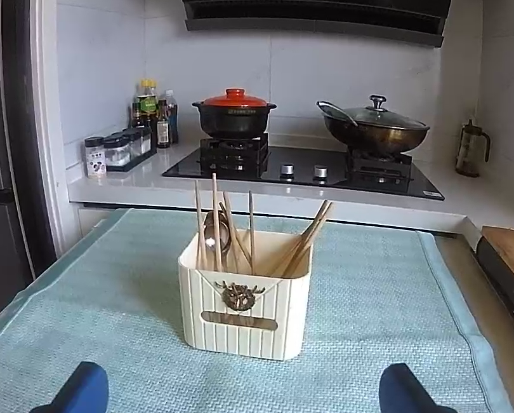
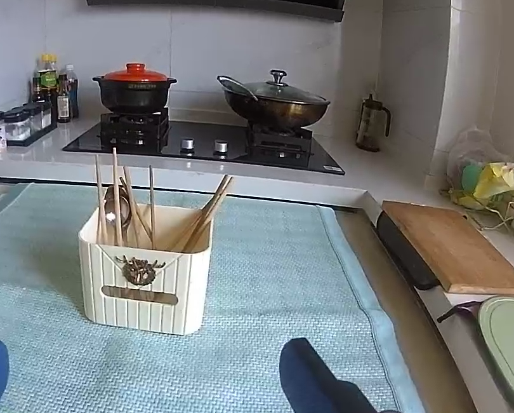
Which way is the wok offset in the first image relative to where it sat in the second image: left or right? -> Right
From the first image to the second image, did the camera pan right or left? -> Right
